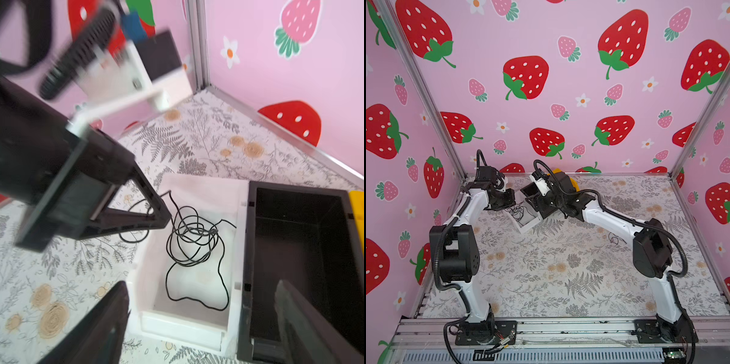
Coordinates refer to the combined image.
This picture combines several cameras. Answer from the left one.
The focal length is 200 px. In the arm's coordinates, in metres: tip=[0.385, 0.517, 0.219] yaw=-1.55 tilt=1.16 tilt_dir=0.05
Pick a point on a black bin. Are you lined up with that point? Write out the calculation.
Black bin: pixel (248, 235)
Going straight down, the gripper lands at: (211, 329)
Offset right in the image: about 0.047 m
Offset up in the image: about 0.078 m
Image right, in the arm's axes = (cos(yaw), sin(yaw)) = (cos(-1.55), sin(-1.55)) = (0.021, -1.000)
Image up, in the arm's axes = (-sin(yaw), cos(yaw)) = (1.000, 0.021)
Move = offset right * image right + offset up * image up = 0.047 * (0.021, -1.000) + 0.078 * (1.000, 0.021) = (0.079, -0.045) m
Target = tip + move = (0.385, 0.517) + (0.079, -0.045) = (0.464, 0.472) m
Length of the move = sqrt(0.079^2 + (-0.045)^2) = 0.091 m
Lined up (within 0.02 m)? 0.091 >= 0.02, so no
